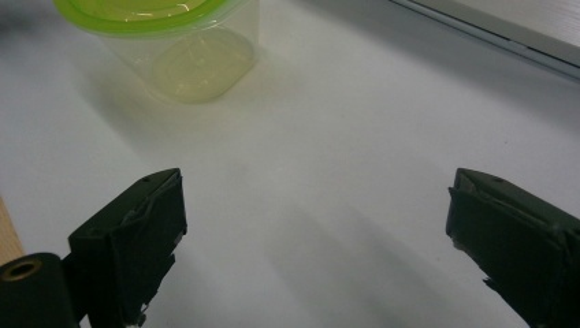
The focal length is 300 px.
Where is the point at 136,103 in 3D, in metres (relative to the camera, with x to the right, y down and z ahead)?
(-0.098, -0.039, 0.189)

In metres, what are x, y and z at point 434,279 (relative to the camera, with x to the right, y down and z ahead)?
(0.060, 0.048, 0.123)

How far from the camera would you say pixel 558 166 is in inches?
5.58

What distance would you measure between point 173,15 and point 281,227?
0.104 meters

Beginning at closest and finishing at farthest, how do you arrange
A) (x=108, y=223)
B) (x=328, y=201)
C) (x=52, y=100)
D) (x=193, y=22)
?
(x=108, y=223) → (x=193, y=22) → (x=328, y=201) → (x=52, y=100)

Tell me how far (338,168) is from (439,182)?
0.049m

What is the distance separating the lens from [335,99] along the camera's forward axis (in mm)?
176

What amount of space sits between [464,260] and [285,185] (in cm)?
8.6

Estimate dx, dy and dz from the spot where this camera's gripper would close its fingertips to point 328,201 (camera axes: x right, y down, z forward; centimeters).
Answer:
(1.0, 1.2, 3.2)

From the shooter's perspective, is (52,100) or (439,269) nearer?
(439,269)

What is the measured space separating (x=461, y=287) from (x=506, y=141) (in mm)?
80

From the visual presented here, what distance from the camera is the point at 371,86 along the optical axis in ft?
0.587

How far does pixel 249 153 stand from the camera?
0.532 ft

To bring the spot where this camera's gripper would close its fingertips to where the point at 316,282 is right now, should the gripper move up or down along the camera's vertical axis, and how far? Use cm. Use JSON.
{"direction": "down", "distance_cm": 4.4}

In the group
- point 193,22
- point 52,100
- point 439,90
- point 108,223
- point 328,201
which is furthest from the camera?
point 52,100

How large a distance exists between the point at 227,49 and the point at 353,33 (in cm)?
8.8

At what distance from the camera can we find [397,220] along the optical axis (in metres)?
0.136

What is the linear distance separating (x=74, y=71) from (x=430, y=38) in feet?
0.806

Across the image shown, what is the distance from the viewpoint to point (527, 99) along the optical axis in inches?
6.41

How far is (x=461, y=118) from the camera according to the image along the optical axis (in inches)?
6.32

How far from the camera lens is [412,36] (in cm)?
19.7

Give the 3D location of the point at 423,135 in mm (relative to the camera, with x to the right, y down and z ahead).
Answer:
(71, -15, 158)

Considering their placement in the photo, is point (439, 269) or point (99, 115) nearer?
point (439, 269)

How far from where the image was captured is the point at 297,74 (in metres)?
0.189

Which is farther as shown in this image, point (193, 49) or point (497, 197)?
point (193, 49)

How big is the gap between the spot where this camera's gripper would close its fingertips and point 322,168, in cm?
4.2

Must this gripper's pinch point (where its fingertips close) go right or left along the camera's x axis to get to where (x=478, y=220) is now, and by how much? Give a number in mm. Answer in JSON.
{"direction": "right", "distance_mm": 40}
